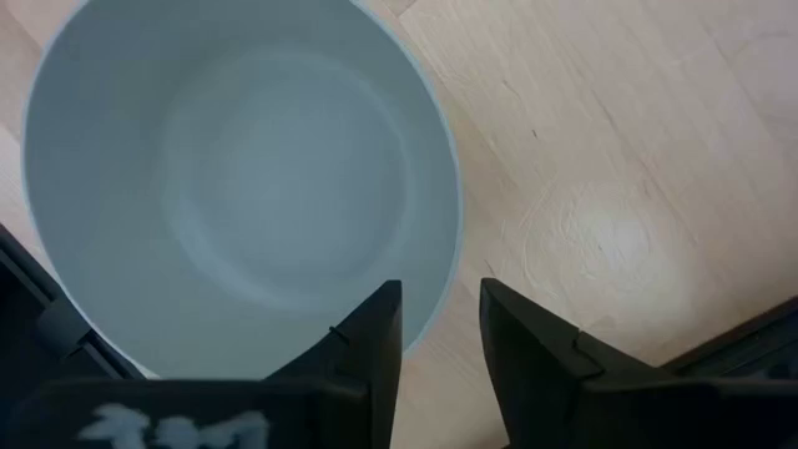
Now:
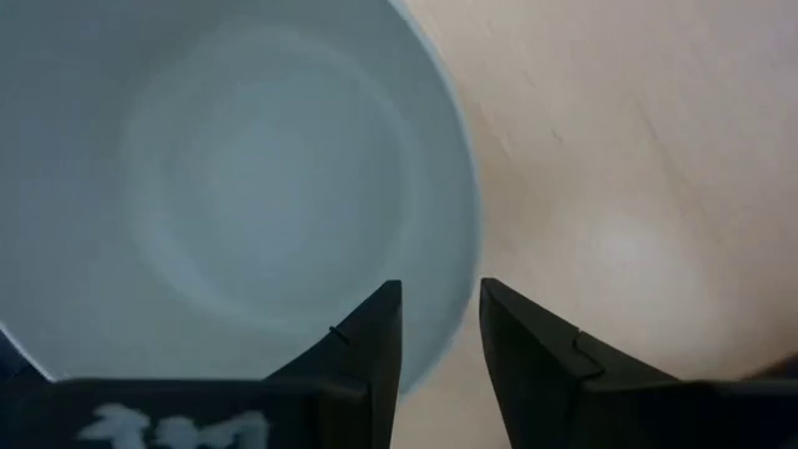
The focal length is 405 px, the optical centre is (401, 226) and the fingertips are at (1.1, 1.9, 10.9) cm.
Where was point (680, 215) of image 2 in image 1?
[642, 198]
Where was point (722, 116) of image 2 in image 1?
[673, 112]
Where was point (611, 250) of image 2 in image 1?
[586, 229]
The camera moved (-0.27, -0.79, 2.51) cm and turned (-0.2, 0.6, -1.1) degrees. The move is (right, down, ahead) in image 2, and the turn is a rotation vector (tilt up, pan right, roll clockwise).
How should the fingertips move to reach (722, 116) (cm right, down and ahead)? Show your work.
Match in image 1: (673, 112)
Lens distortion: small
Without the rotation = (673, 112) rotated by (0.2, -0.6, 1.1) degrees = (669, 116)
Parallax in x = 669 - 722 = -53 px
Pixels from centre = 669 - 401 = 268 px
Depth = (focal length × move right - pixels from centre × move ahead) / parallax = (405 × (-0.27) - 268 × 2.51) / (-53) = (-109.35 - 672.68) / (-53) = -782.03 / (-53) = 14.8 cm
Right of the camera ≈ 11.9 cm
Down from the camera ≈ -4.1 cm
From the fingertips = (right, down, depth) - fingertips = (11.9, -4.1, 14.8) - (1.1, 1.9, 10.9) = (10.8, -6.0, 3.9) cm
Between the fingers? no
